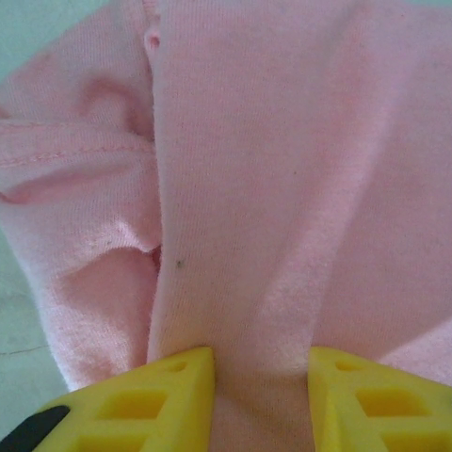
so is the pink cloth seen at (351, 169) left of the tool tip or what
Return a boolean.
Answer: False
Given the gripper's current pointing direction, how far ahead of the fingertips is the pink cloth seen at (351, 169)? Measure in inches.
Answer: 1.0 in.
